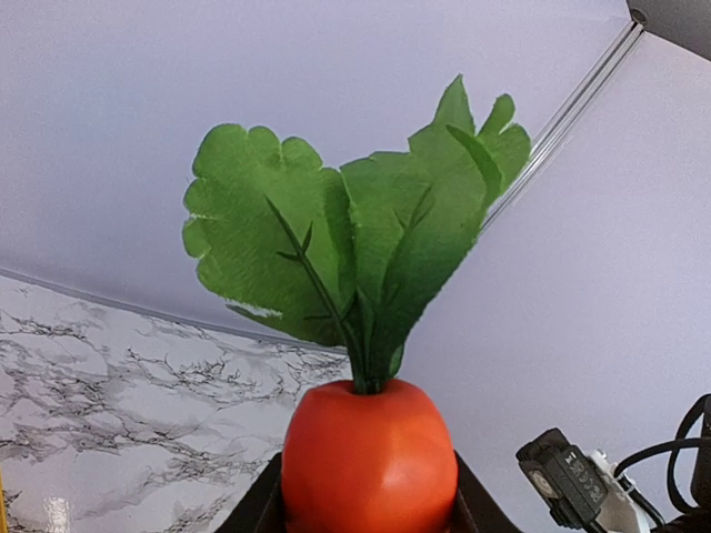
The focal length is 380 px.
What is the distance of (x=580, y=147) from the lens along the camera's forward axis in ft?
1.956

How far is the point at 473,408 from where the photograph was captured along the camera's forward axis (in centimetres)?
60.9

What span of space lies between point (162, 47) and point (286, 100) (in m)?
0.162

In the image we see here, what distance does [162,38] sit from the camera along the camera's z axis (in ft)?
0.987

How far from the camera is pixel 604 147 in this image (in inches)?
22.09

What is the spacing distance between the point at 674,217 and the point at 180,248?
0.750 m

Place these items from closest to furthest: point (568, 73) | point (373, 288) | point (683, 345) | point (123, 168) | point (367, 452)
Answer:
point (367, 452) < point (373, 288) < point (123, 168) < point (683, 345) < point (568, 73)

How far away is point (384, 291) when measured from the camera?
0.270ft

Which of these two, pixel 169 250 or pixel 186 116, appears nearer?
pixel 186 116

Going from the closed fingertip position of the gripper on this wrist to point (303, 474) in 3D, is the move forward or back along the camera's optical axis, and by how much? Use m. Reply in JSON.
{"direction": "back", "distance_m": 0.028}

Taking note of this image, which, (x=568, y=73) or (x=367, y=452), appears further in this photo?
(x=568, y=73)

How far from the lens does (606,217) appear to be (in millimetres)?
537

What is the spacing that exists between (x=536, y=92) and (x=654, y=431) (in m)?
0.583

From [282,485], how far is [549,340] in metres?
0.587

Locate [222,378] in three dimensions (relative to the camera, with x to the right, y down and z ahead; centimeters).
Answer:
(-19.9, 14.8, 49.6)

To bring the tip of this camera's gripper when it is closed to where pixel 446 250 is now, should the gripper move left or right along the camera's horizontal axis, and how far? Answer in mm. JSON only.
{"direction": "right", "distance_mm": 17}

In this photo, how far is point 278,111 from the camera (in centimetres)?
41.7

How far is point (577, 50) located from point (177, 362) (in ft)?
2.761

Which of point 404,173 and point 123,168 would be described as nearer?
point 404,173

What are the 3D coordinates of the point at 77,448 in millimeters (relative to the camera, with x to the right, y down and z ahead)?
(-287, 175, 274)

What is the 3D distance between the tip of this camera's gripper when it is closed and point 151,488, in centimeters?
34.7

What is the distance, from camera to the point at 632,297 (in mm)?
476

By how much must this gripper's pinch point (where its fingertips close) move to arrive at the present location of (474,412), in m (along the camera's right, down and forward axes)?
(0.195, 0.188, 0.512)

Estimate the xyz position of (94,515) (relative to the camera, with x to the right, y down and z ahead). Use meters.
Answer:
(-0.249, 0.225, 0.237)

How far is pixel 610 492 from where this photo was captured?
0.443 ft

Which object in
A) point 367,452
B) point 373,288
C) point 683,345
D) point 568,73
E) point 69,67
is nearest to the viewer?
point 367,452

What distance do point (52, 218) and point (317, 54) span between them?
1.262ft
